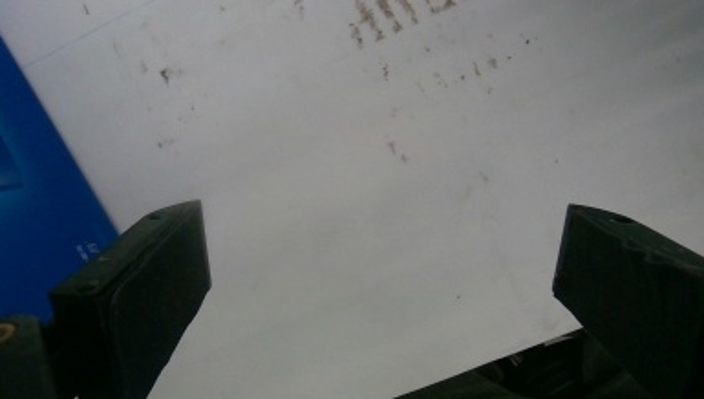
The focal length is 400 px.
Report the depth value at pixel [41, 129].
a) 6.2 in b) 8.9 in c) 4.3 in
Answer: b)
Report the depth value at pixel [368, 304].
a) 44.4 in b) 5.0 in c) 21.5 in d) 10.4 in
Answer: d)
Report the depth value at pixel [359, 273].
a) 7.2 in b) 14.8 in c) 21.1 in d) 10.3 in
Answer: d)
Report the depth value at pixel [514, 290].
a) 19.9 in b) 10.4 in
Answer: b)
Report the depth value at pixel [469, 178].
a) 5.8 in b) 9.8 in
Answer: b)
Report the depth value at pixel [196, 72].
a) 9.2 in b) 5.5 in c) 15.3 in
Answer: a)
